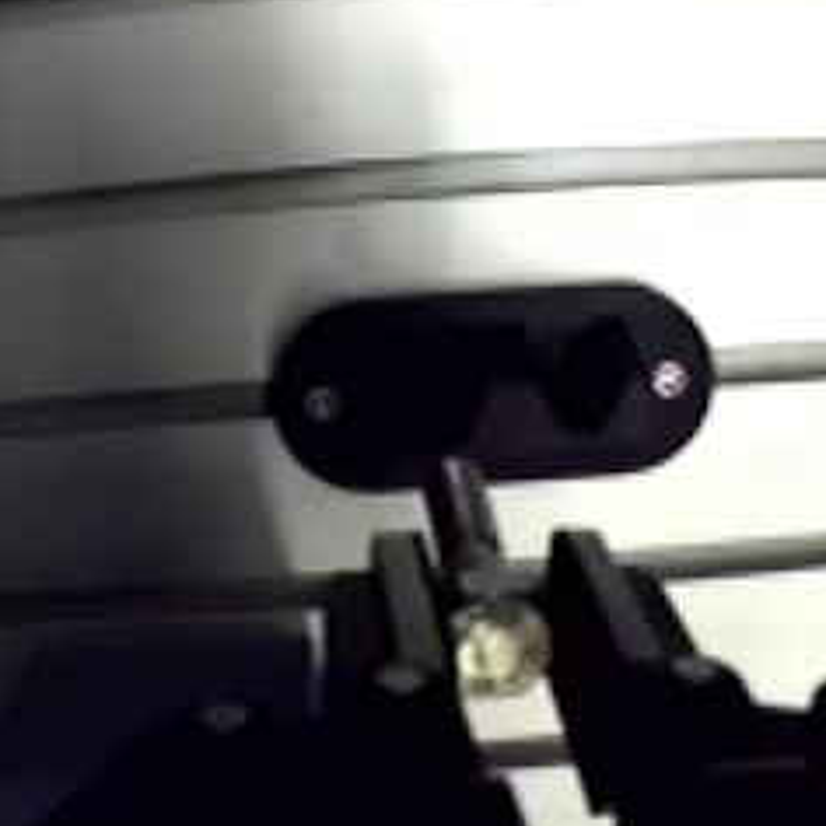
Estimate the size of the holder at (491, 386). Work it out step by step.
True size ≈ 10.7 cm
Opposite edges: (263, 402), (717, 369)
Apparent size = √((717 - 263)² + (402 - 369)²) = 455 px
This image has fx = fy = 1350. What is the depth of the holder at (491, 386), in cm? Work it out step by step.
Distance = focal length × true size / apparent size = 1350 × 10.7 / 455 = 31.7 cm
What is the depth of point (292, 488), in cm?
32.7
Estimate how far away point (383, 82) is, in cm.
29.9
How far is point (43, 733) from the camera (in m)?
0.302
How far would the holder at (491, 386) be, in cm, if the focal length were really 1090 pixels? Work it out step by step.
Distance = focal length × true size / apparent size = 1090 × 10.7 / 455 = 25.6 cm
